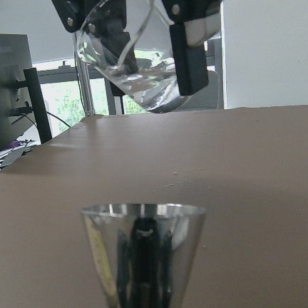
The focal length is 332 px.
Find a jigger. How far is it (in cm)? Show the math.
Location: (142, 260)
Endpoints: (95, 263), (193, 263)
Span in the image = 193 - 95 = 98 px
Actual span ≈ 4.0 cm
Distance = focal length × actual span / span in the image = 332 × 4.0 / 98 = 13.6 cm
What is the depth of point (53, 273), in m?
0.437
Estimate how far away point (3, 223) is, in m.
0.589
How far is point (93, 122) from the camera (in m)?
1.250
